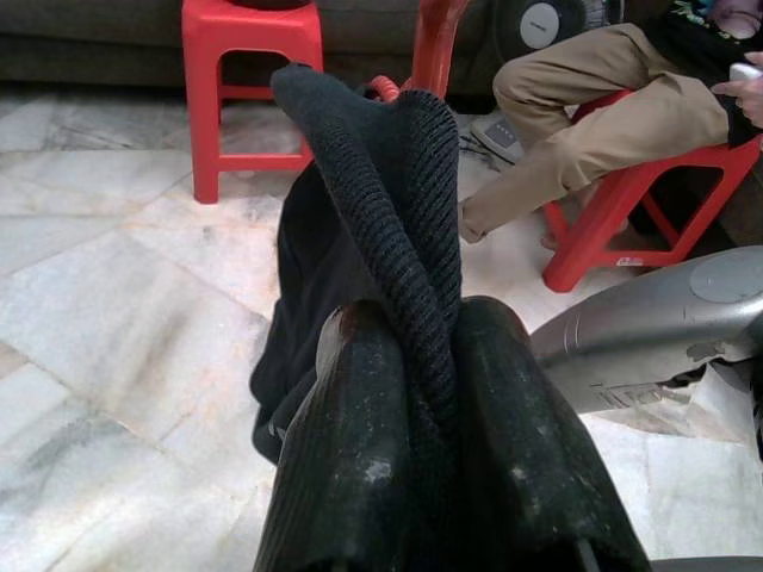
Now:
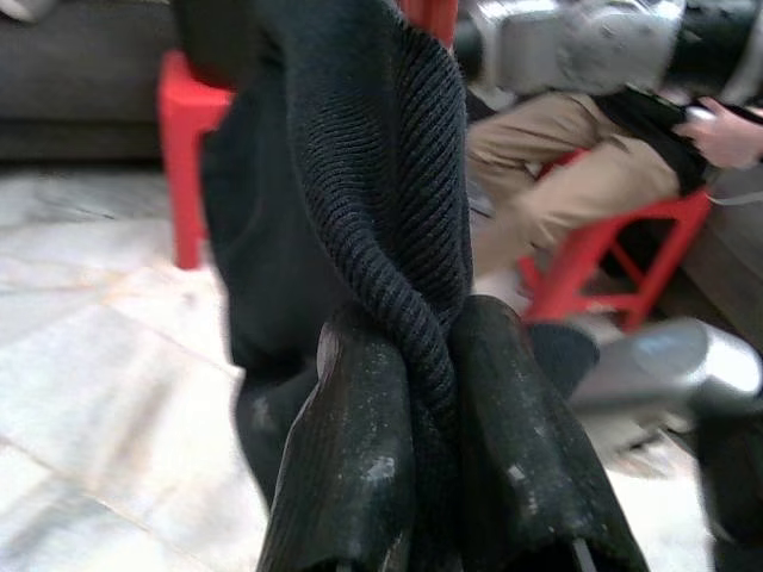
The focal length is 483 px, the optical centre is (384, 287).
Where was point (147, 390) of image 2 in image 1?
[164, 319]
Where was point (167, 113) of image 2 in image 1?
[192, 33]
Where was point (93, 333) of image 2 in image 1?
[111, 260]
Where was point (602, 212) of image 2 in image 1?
[644, 155]
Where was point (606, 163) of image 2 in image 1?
[654, 102]
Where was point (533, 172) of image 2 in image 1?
[570, 114]
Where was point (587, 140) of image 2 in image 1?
[633, 78]
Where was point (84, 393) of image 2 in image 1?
[102, 319]
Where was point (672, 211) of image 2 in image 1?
[719, 159]
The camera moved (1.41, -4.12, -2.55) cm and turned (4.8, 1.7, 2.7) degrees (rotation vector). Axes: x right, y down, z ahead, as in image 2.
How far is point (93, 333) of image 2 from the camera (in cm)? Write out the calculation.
Same point in image 1: (111, 260)
Lens distortion: small
Without the rotation = (111, 260) rotated by (-4.8, -1.7, -2.7) degrees = (92, 314)
Disparity in y = 314 − 333 = -19 px
Pixels from centre = 314 − 287 = 27 px
Depth = (focal length × move down − pixels from centre × move ahead) ÷ disparity = (483 × (-4.12) − 27 × (-2.55)) ÷ (-19) = (-1989.96 − (-68.85)) ÷ (-19) = -1921.11 ÷ (-19) = 101.1 cm
